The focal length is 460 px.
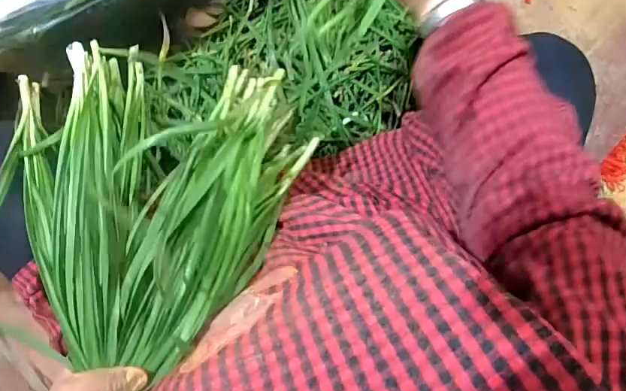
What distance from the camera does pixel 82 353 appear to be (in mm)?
303

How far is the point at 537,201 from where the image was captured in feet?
0.878

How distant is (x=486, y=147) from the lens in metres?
0.306

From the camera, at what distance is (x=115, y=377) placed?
0.300 meters

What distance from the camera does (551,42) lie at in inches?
15.73

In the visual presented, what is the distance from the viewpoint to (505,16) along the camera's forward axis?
1.031ft

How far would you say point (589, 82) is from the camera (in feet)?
1.303

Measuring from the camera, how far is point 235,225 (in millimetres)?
347

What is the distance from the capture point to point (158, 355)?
32.3 cm
